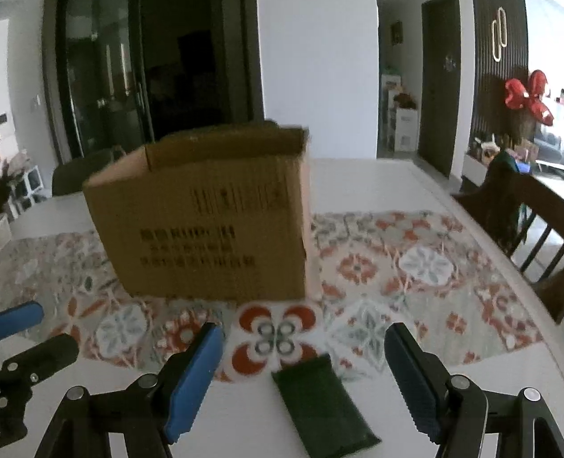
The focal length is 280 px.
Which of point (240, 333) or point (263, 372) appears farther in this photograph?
point (240, 333)

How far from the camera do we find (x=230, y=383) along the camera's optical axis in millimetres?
201

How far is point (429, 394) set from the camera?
0.062 m

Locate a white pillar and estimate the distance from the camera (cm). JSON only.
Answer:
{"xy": [312, 42], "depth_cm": 112.5}

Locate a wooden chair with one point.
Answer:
[553,205]

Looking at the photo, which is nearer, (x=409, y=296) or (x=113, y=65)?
(x=409, y=296)

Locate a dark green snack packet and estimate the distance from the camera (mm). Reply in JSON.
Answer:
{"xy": [324, 410], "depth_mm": 162}

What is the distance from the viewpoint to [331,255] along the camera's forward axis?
342 mm

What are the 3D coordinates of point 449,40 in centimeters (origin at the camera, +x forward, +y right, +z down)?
(195.1, 165.2, -201.5)

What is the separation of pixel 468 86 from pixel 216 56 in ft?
6.849

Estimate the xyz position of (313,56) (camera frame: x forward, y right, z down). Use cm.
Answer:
(116.6, 13.8, -86.2)

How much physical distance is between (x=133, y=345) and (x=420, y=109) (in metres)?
3.661

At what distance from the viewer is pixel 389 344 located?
10.0 cm

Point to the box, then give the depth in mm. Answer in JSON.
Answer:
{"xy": [206, 220], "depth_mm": 232}

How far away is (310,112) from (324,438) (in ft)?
4.573

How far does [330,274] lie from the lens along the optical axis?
31.0cm

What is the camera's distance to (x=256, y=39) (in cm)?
112.5

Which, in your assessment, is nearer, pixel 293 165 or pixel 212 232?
pixel 293 165

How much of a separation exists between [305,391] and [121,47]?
1932 mm

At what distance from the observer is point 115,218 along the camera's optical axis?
242 millimetres

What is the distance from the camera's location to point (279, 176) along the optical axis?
205 mm
